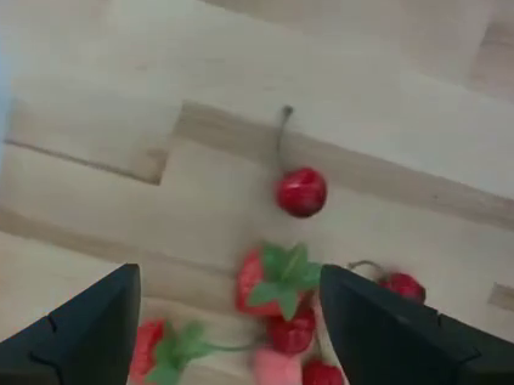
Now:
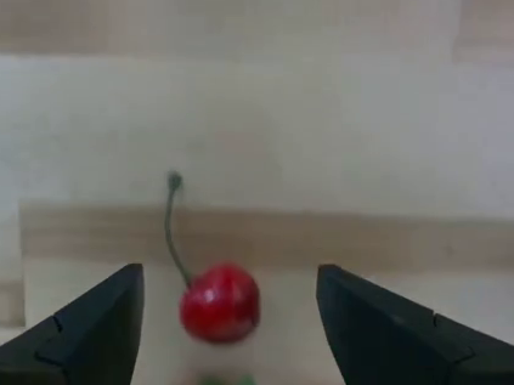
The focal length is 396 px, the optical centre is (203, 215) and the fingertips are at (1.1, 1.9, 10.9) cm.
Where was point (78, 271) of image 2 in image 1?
[208, 154]
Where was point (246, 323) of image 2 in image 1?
[313, 208]
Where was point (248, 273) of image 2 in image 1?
[323, 178]
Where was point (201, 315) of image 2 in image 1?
[289, 194]
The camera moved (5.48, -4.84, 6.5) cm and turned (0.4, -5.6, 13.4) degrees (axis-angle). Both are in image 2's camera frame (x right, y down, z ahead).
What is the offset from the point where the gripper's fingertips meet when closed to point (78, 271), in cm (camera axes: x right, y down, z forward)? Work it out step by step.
Same point in image 1: (208, 154)
Lens distortion: small
Corrected for the turn = (208, 154) rotated by (-0.4, 5.6, -13.4) degrees = (232, 153)
Parallax in x = 232 - 78 = 154 px
Pixels from centre = 232 - 203 = 29 px
Depth = (focal length × move right - pixels from centre × move ahead) / parallax = (396 × 5.48 - 29 × 6.5) / 154 = (2170.08 - 188.5) / 154 = 1981.58 / 154 = 12.9 cm
Right of the camera = (x - centre x) × depth / focal length = (78 - 203) × 12.9 / 396 = -4.1 cm
Down from the camera = (y - centre y) × depth / focal length = (271 - 215) × 12.9 / 396 = 1.8 cm
From the fingertips = (right, down, depth) - fingertips = (-4.1, 1.8, 12.9) - (1.1, 1.9, 10.9) = (-5.2, -0.1, 2.0) cm
If I closed now, would that point be between the fingertips? no
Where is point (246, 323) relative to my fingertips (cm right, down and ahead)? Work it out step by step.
Same point in image 1: (313, 208)
Lens distortion: small
Corrected for the turn = (313, 208) rotated by (-0.4, 5.6, -13.4) degrees = (351, 180)
Parallax in y = 180 - 323 = -143 px
Pixels from centre = 180 - 215 = -35 px
Depth = (focal length × move down - pixels from centre × move ahead) / parallax = (396 × (-4.84) - (-35) × 6.5) / (-143) = (-1916.64 - (-227.5)) / (-143) = -1689.14 / (-143) = 11.8 cm
Right of the camera = (x - centre x) × depth / focal length = (246 - 203) × 11.8 / 396 = 1.3 cm
Down from the camera = (y - centre y) × depth / focal length = (323 - 215) × 11.8 / 396 = 3.2 cm
From the fingertips = (right, down, depth) - fingertips = (1.3, 3.2, 11.8) - (1.1, 1.9, 10.9) = (0.2, 1.3, 0.9) cm
If I closed now, would that point be between the fingertips? maybe
